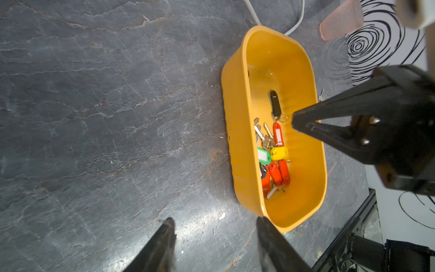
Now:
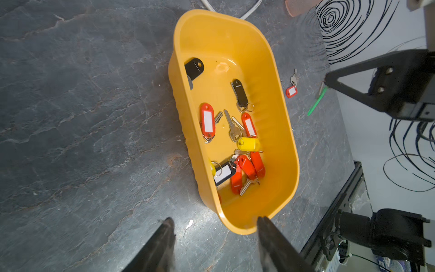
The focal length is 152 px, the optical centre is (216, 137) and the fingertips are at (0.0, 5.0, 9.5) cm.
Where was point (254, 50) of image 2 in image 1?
[295, 66]
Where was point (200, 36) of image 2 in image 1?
[253, 48]
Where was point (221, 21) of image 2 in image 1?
[276, 37]
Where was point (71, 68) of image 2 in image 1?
[149, 61]
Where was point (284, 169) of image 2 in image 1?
[311, 181]
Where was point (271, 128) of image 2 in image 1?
[301, 140]
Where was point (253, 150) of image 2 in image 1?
[282, 158]
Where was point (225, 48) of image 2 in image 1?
[269, 62]
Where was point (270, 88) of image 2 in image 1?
[306, 102]
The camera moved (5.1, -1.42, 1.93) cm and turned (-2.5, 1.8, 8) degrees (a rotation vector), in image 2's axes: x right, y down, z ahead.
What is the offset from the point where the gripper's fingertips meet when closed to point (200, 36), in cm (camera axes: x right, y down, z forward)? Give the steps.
Same point in image 1: (253, 48)
Lens distortion: small
With the camera's turn undone = (253, 48) rotated by (2.5, -1.8, -8) degrees = (235, 35)
Shift in x = 235 - 200 = 35 px
Pixels from centre = 235 - 216 = 19 px
Depth = (focal length * move right - pixels from centre * move ahead) / shift = (152 * 5.1 - 19 * 1.93) / 35 = (775.2 - 36.67) / 35 = 738.53 / 35 = 21.1 cm
Right of the camera: about -2.2 cm
Down from the camera: about -13.2 cm
Offset = (right, down, depth) - fingertips = (-2.2, -13.2, 21.1) - (0.0, 5.0, 9.5) = (-2.2, -18.2, 11.6) cm
Would closing now pinch that exact spot? no
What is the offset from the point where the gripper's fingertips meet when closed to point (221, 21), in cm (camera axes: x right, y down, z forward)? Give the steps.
Same point in image 1: (276, 37)
Lens distortion: small
With the camera's turn undone = (276, 37) rotated by (2.5, -1.8, -8) degrees = (257, 21)
Shift in x = 257 - 221 = 36 px
Pixels from centre = 257 - 216 = 41 px
Depth = (focal length * move right - pixels from centre * move ahead) / shift = (152 * 5.1 - 41 * 1.93) / 36 = (775.2 - 79.13) / 36 = 696.07 / 36 = 19.3 cm
Right of the camera: about 0.7 cm
Down from the camera: about -13.8 cm
Offset = (right, down, depth) - fingertips = (0.7, -13.8, 19.3) - (0.0, 5.0, 9.5) = (0.7, -18.8, 9.8) cm
Would closing now pinch that exact spot? no
